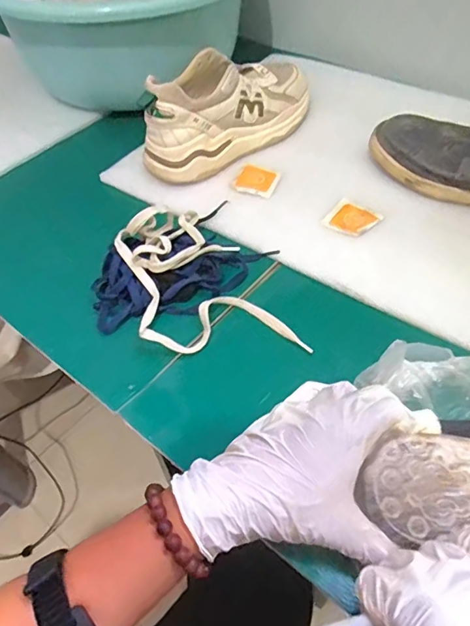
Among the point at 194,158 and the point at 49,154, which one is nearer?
the point at 194,158

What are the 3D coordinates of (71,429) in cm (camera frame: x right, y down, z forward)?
(-40.1, 28.6, 121.6)

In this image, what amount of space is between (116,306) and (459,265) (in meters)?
0.318

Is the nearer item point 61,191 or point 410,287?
point 410,287

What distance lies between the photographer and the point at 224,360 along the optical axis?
0.425 m

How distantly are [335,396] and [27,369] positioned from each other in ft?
2.635

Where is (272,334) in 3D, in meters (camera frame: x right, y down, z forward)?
(0.033, 0.019, 0.437)

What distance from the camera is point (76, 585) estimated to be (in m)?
0.290

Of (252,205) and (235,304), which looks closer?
(235,304)

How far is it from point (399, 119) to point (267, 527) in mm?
443

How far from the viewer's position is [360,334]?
1.437 ft

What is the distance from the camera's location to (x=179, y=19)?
0.600 meters

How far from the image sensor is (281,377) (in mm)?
431

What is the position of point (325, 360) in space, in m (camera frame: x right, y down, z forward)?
(0.078, 0.042, 0.430)

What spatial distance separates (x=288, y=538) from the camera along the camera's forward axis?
299 mm

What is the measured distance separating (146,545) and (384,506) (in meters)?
0.145

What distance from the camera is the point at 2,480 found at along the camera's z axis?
37.94 inches

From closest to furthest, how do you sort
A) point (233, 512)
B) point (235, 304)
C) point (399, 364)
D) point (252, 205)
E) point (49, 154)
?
point (233, 512) < point (399, 364) < point (235, 304) < point (252, 205) < point (49, 154)

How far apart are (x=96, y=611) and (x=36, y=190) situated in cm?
52.2

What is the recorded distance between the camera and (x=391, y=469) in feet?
1.035

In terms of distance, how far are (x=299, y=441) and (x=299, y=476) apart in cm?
2.3

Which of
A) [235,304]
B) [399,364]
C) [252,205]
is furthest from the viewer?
[252,205]

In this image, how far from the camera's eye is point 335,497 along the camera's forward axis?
30.3cm
